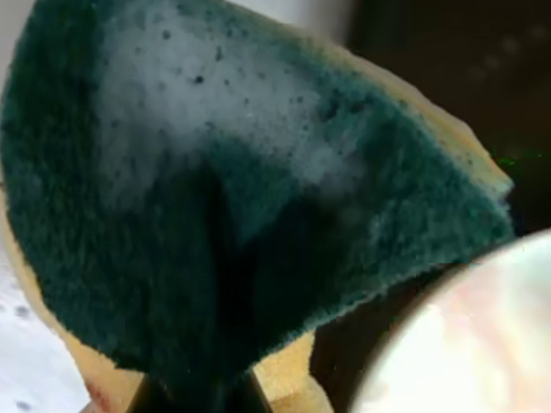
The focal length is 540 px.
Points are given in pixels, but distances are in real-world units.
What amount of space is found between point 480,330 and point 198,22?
17.7cm

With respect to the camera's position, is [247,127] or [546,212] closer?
[247,127]

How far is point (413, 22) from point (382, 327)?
0.370 ft

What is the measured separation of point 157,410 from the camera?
0.239 feet

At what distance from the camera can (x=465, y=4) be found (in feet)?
0.67

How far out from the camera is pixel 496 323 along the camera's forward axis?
21.9 centimetres

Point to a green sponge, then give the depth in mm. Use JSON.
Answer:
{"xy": [220, 155], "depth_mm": 85}

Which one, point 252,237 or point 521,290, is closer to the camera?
point 252,237

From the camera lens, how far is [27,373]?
0.18m

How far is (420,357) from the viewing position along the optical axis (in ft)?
0.71

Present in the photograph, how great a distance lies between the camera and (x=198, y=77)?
85mm

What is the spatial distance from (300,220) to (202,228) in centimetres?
1.5

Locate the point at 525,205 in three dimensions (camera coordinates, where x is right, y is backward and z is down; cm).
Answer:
(9.3, -21.8, -0.1)

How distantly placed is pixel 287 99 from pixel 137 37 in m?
0.03

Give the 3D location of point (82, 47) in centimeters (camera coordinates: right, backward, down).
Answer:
(-3.1, -8.4, -2.6)

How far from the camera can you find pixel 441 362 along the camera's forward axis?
219 millimetres

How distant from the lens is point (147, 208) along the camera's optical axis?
0.08m

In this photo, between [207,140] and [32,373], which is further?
[32,373]
